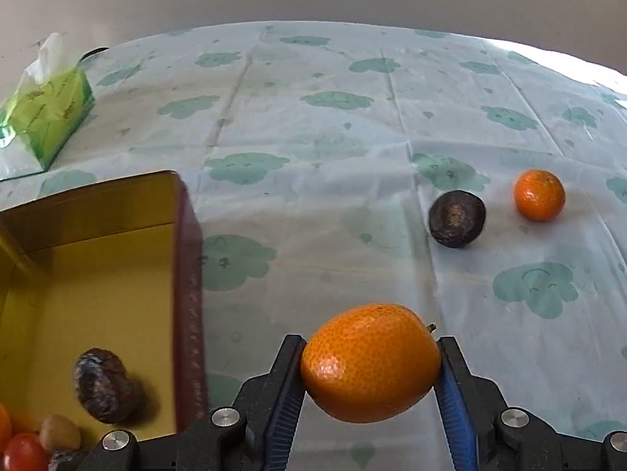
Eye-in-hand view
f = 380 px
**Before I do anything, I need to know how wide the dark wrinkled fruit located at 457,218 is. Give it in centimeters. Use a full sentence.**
From the image, the width of the dark wrinkled fruit located at 457,218 is estimated at 3.7 cm.

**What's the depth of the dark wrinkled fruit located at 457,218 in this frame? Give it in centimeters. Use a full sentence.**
The distance between the lens and the dark wrinkled fruit located at 457,218 is 23.7 cm.

